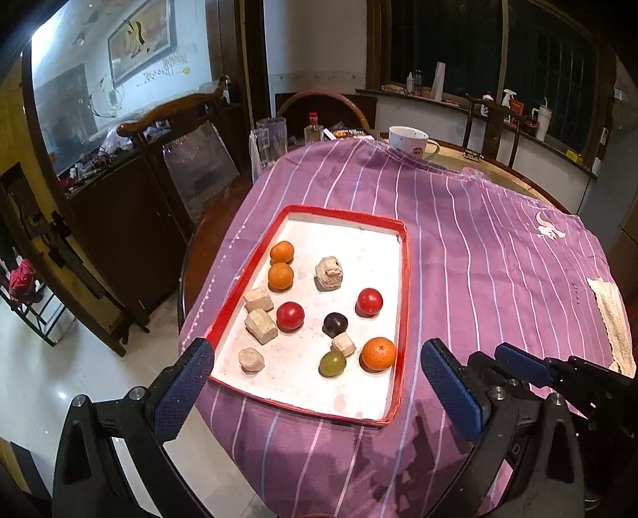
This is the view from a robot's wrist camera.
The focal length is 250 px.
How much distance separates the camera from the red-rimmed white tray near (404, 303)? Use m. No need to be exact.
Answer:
0.28 m.
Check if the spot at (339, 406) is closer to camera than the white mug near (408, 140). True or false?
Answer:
True.
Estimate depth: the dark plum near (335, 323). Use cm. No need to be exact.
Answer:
I'd estimate 26 cm.
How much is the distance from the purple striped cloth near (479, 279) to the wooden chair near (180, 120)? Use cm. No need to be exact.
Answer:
Approximately 84 cm.
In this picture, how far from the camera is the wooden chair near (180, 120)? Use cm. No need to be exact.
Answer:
Looks like 55 cm.
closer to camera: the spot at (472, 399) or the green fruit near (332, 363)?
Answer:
The spot at (472, 399) is nearer the lens.
